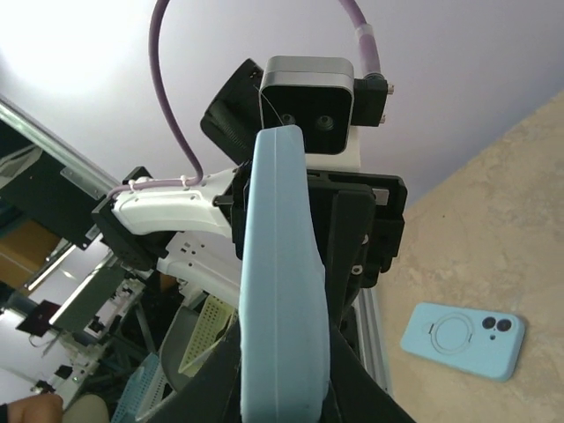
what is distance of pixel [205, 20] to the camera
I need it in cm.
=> Somewhere near 61.9 centimeters.
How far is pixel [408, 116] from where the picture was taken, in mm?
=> Close to 670 millimeters.
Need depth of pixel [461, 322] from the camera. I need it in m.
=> About 0.429 meters.
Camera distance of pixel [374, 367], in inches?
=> I'd estimate 2.5 inches.
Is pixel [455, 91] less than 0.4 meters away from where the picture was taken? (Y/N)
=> N
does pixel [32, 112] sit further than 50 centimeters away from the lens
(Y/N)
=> Y
